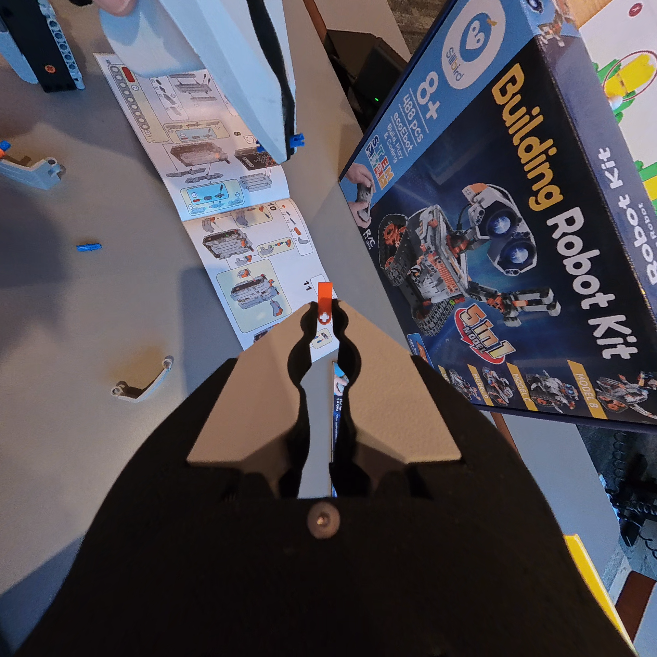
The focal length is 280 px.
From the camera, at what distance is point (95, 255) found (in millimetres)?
242

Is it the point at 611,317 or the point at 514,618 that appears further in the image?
the point at 611,317

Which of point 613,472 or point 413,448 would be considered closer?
point 413,448

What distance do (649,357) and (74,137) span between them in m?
0.47

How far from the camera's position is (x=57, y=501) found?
0.678ft

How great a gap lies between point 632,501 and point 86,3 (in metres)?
2.68

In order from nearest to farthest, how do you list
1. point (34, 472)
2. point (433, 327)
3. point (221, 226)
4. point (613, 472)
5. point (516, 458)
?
point (516, 458) < point (34, 472) < point (221, 226) < point (433, 327) < point (613, 472)

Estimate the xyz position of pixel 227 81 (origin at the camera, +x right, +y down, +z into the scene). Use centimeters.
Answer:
(-3.7, -9.1, 10.1)

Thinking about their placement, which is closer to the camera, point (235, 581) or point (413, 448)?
point (235, 581)

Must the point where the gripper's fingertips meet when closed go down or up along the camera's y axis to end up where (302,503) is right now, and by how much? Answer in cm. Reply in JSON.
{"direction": "down", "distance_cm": 4.7}

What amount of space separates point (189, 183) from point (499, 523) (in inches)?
12.87

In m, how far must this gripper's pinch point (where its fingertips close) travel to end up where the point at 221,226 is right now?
0.19

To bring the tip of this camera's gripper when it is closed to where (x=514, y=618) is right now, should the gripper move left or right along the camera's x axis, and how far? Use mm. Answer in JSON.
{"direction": "right", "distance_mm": 28}

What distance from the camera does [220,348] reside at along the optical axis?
271 millimetres

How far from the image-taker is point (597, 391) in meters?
0.20

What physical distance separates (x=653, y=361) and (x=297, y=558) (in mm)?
237

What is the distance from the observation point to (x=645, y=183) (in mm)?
232

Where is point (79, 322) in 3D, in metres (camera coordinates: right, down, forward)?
(-0.207, -0.005, 0.230)

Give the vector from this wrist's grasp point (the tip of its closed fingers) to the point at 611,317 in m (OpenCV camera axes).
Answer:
(0.182, 0.006, 0.023)

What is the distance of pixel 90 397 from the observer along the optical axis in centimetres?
22.5

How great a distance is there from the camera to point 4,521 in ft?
0.64

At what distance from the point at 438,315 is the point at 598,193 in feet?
0.51

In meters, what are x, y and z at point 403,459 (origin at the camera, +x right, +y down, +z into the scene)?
(0.018, 0.031, 0.064)

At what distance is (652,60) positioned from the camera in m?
0.20

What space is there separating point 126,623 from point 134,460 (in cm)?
3.2

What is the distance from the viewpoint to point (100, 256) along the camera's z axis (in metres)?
0.24

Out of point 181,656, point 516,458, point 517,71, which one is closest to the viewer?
point 181,656
